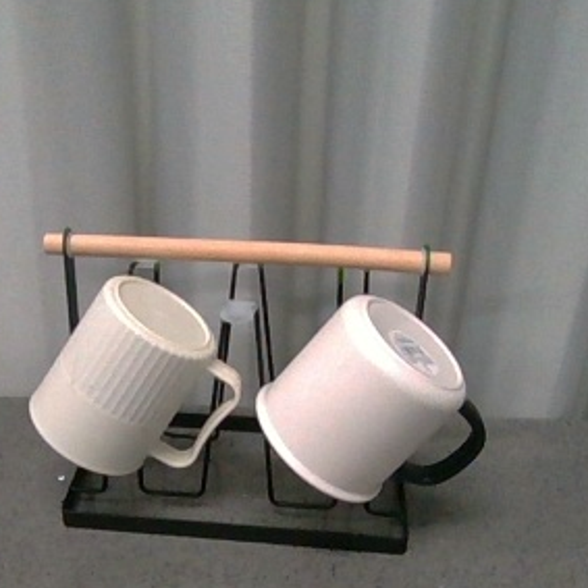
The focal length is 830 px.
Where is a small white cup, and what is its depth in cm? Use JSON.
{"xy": [375, 383], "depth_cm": 43.9}
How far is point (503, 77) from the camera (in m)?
0.589
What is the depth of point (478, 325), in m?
0.678
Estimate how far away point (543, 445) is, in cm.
64.3
